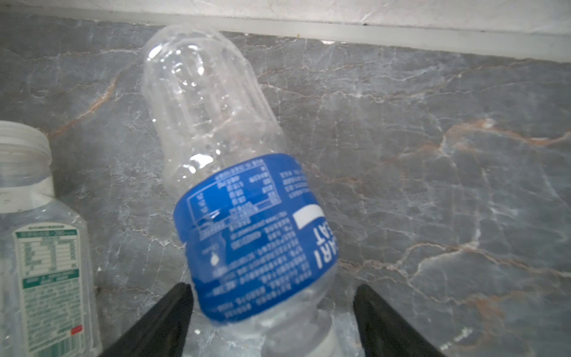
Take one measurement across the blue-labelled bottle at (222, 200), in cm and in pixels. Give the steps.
Real size ≈ 5.5 cm
Opposite edges: (173, 215), (304, 176)
Apparent size = √((304 − 173)² + (215 − 176)²) = 137 px
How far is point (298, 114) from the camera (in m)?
0.139
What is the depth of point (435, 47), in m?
0.134
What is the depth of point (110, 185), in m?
0.158
